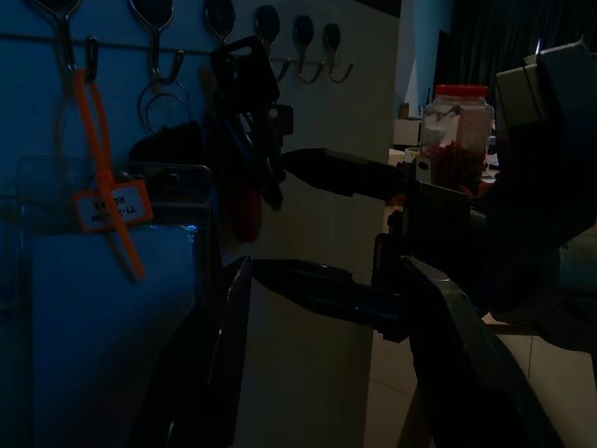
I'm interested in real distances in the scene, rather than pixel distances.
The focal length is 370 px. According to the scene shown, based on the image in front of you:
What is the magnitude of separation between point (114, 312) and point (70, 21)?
0.096m

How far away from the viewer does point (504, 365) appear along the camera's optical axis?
0.066 metres

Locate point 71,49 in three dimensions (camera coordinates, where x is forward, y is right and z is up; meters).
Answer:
(0.122, -0.076, 0.059)

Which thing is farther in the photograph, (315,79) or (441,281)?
(315,79)

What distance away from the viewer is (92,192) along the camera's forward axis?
0.117 m

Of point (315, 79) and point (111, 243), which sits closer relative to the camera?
point (111, 243)

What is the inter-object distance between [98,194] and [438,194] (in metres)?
0.134

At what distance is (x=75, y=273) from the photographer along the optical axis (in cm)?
10.9

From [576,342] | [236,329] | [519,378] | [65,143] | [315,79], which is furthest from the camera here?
[315,79]

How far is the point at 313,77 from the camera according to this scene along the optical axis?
26.8 cm

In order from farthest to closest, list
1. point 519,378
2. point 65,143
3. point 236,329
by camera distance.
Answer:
point 65,143, point 236,329, point 519,378

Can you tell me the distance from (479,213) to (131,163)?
5.56 inches

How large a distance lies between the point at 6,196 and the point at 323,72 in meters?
0.223

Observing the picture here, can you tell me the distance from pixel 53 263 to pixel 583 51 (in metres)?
0.178

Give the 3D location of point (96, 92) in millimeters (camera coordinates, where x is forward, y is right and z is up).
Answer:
(130, -72, 47)

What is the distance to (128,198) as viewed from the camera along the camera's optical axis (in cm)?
12.1

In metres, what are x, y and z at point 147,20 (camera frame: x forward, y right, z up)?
(0.143, -0.059, 0.081)

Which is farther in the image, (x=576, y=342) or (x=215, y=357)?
(x=576, y=342)

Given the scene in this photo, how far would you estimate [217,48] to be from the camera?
6.93 inches

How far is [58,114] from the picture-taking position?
0.407 ft

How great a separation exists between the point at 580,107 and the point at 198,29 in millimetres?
153

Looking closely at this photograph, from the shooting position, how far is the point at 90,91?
0.127 metres

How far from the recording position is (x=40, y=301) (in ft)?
0.344
